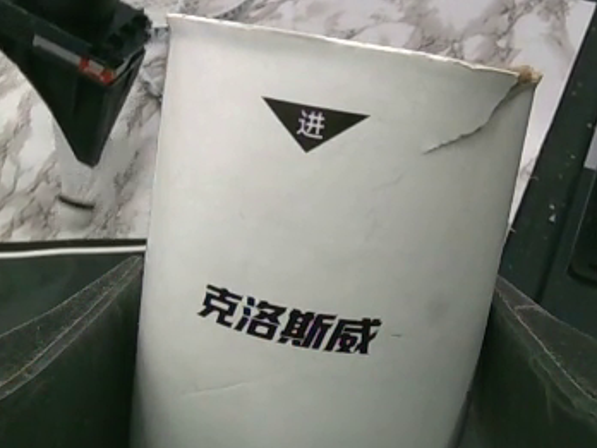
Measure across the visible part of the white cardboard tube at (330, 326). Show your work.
Physical size ≈ 5.4 cm
Endpoints: (144, 307), (481, 342)
Size in pixels = √((481 − 144)² + (342 − 307)²) = 339 px
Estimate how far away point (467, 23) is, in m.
0.659
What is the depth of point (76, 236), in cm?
48.7
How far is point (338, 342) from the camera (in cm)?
9.3
